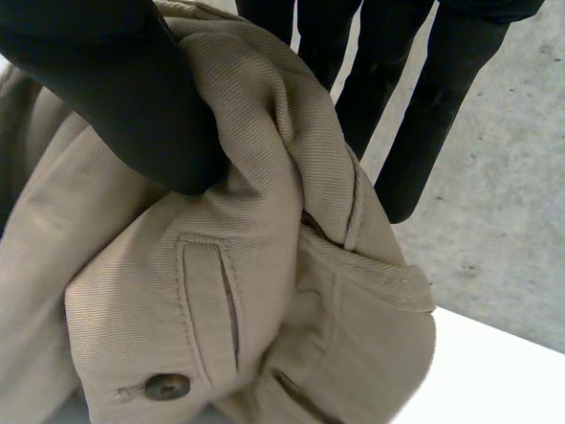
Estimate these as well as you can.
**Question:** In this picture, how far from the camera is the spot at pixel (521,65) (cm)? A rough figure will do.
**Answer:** 52 centimetres

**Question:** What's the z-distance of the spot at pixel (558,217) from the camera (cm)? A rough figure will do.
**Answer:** 53 centimetres

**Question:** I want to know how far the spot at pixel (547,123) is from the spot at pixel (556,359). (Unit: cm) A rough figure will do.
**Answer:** 33 centimetres

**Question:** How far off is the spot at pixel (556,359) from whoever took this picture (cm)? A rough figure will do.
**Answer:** 53 centimetres

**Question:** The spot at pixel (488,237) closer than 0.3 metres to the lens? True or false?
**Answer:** false

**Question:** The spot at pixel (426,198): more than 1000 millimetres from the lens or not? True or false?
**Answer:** false

